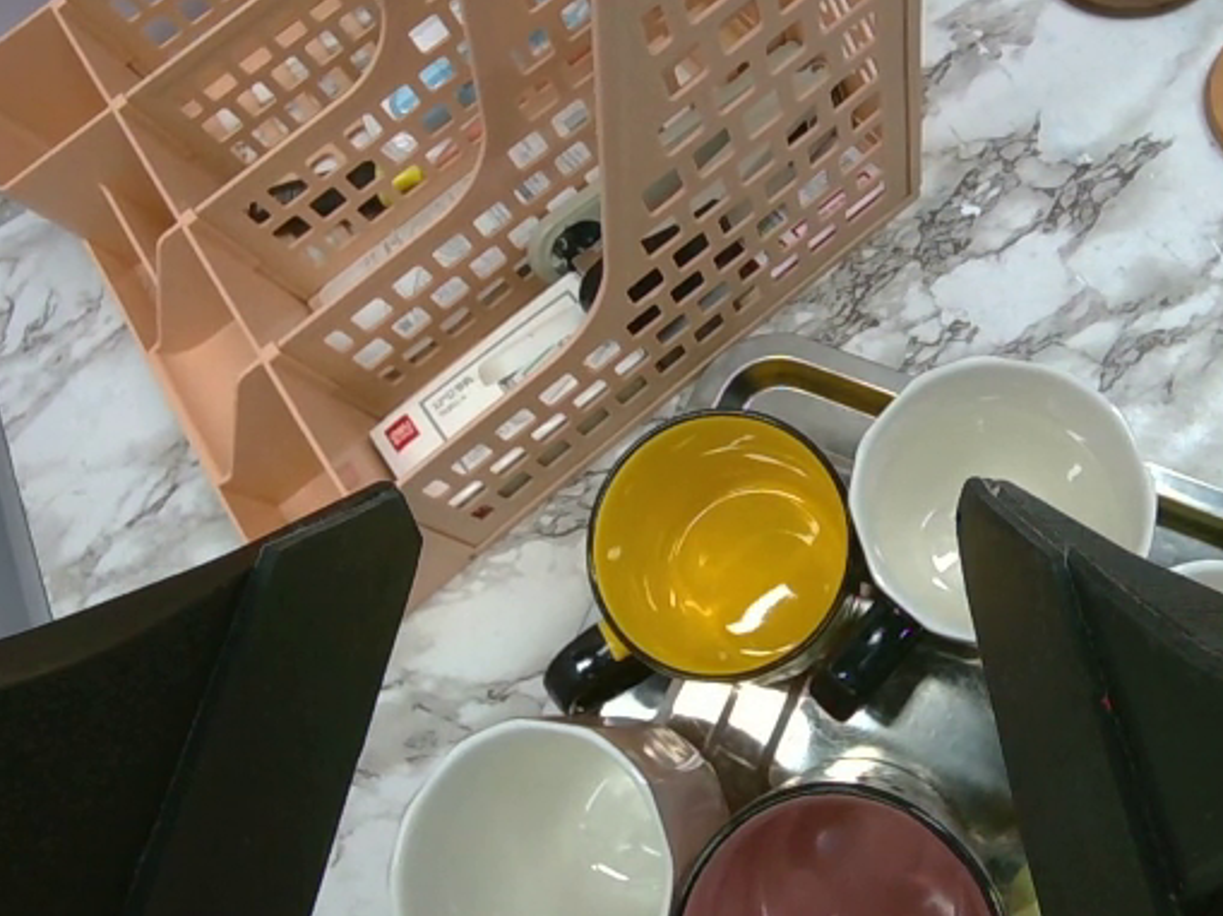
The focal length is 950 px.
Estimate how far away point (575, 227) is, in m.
0.402
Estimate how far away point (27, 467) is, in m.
0.468
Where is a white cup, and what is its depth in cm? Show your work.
Position in the image: (1000, 419)
Edges: (865, 550), (1122, 419)
Size in pixels = √((1122 − 865)² + (550 − 419)²) = 288 px
Real size ≈ 8.1 cm
Depth = focal length × real size ÷ size in pixels = 950 × 8.1 ÷ 288 = 26.7 cm
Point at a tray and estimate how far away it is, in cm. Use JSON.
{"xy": [926, 722], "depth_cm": 35.2}
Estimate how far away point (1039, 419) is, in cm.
27.8
